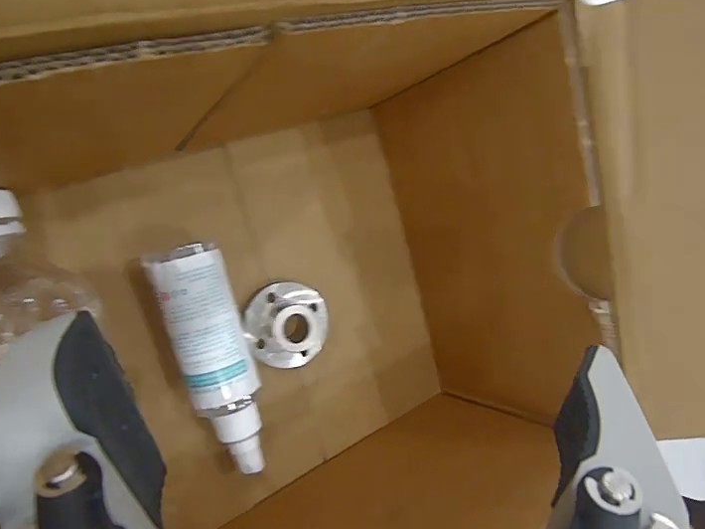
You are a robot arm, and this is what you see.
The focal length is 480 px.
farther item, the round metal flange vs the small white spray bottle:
The round metal flange.
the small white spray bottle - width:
4 cm.
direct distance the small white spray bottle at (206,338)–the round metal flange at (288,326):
7 cm.
